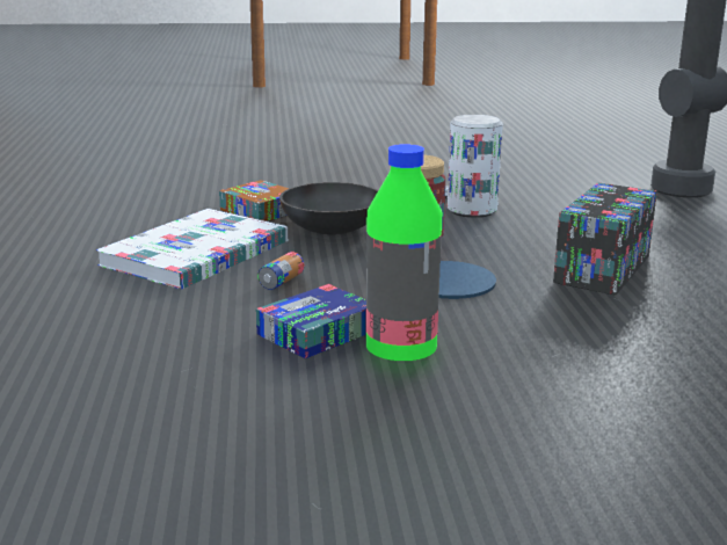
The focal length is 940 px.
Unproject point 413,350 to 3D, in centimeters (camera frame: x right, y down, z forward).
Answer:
(4.4, 6.9, 82.4)

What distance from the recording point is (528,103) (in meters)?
1.92

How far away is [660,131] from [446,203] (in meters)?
0.61

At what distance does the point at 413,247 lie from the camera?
0.79 meters

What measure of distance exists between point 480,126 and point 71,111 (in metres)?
0.97

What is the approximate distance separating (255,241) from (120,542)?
1.707ft

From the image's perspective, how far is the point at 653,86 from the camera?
6.936ft

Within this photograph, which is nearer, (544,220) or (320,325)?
(320,325)

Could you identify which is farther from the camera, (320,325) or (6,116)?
(6,116)

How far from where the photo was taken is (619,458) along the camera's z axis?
0.68m

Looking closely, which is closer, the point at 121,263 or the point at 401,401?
the point at 401,401

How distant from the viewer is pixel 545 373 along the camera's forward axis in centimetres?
80.5

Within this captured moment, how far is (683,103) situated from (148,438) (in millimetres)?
885

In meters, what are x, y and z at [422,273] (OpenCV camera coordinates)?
(0.050, 0.000, 0.800)

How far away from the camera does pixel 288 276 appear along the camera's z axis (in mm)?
982

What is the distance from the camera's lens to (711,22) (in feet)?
4.03

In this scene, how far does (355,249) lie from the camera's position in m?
1.09
